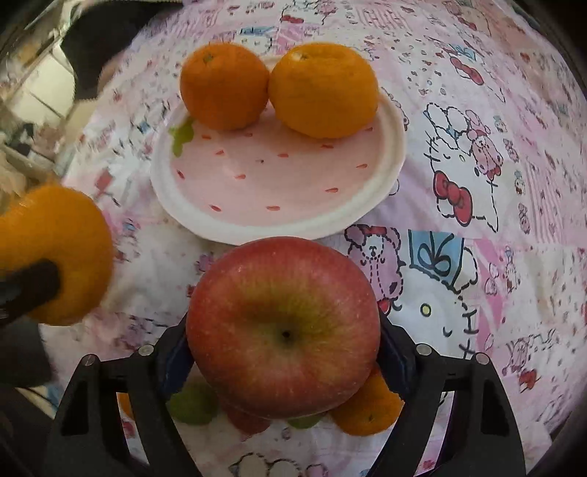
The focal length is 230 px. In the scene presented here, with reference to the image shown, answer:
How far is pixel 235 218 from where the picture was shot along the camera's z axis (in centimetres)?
14.5

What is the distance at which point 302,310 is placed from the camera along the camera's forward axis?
7.2 centimetres

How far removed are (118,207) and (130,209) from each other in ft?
0.05

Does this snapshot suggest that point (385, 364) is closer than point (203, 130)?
Yes

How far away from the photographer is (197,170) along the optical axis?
0.556ft

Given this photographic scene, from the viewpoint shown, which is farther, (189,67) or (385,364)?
(189,67)

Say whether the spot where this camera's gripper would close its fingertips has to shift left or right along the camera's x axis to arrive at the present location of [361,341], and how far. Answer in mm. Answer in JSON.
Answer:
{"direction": "right", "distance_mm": 26}

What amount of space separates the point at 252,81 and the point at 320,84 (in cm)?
4.9

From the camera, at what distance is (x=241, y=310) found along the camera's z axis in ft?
0.24

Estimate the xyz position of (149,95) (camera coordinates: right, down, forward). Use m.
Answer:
(-0.173, -0.190, 0.205)

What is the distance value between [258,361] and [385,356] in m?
0.05

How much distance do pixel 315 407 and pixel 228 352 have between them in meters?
0.04

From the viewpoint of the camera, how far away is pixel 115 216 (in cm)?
16.4

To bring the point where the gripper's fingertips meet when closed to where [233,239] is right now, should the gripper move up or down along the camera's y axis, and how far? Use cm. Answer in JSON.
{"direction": "up", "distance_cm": 3.9}

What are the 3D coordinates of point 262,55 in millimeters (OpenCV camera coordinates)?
(-26, -224, 199)

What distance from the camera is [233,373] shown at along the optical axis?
68mm

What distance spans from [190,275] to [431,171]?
0.664 feet

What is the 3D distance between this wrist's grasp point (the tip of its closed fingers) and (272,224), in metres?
0.05

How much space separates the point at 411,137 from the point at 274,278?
0.17 m

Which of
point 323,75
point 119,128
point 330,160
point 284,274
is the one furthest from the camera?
point 119,128

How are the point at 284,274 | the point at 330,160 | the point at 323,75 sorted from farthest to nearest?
the point at 330,160 → the point at 323,75 → the point at 284,274

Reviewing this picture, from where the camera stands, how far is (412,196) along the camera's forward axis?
14.5cm

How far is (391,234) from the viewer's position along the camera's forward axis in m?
0.14

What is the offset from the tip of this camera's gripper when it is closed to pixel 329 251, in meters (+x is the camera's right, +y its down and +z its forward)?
(0.016, -0.034, -0.045)

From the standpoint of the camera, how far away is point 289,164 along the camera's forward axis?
0.17 metres

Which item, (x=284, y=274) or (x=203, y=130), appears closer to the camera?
(x=284, y=274)

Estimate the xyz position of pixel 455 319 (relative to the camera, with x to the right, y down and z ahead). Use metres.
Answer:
(0.120, 0.053, 0.118)
